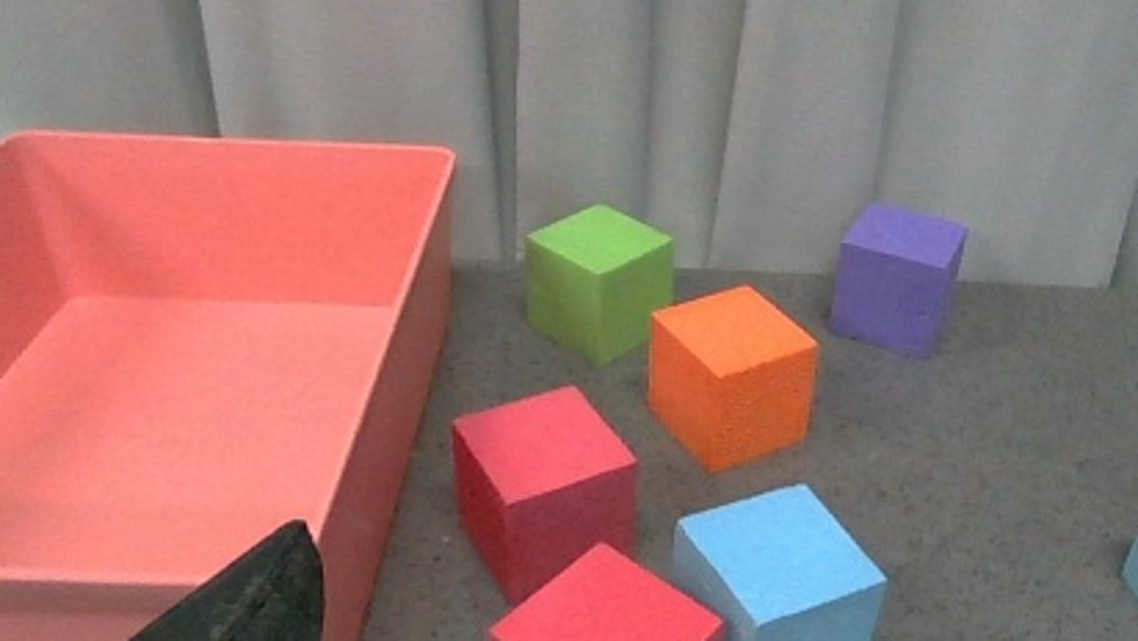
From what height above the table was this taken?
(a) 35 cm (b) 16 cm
(a)

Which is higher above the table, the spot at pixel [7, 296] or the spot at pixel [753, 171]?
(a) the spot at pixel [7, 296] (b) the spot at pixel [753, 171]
(b)

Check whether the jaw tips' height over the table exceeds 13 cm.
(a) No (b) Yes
(b)

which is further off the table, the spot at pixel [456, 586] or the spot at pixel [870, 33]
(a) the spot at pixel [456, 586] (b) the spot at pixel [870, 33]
(b)

